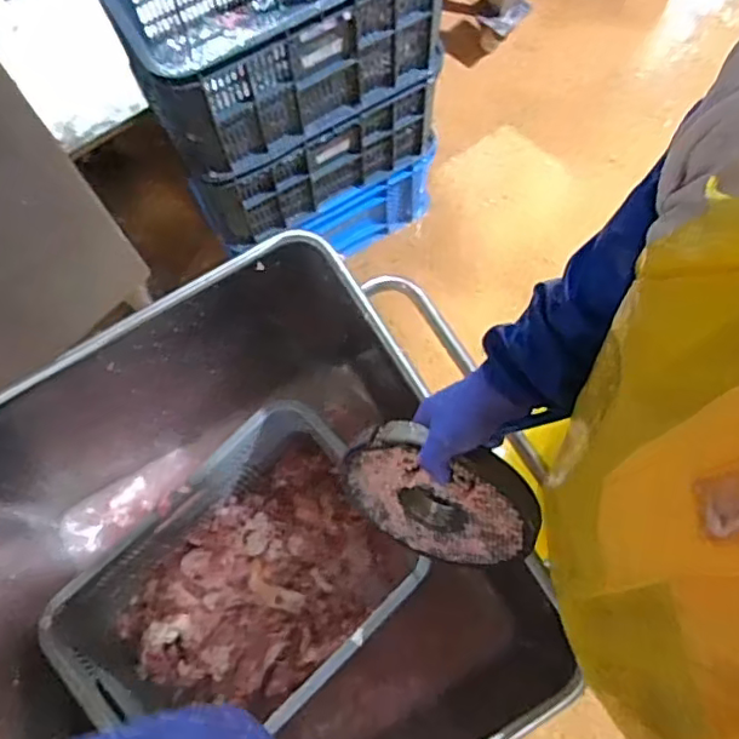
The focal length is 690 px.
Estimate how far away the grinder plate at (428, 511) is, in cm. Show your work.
Endpoints: (341, 459), (538, 535)
Physical span ≈ 21.9 cm
Span in pixels = √((538 - 341)² + (535 - 459)²) = 211 px
Distance = focal length · physical span / span in pixels = 690 · 21.9 / 211 = 71.6 cm
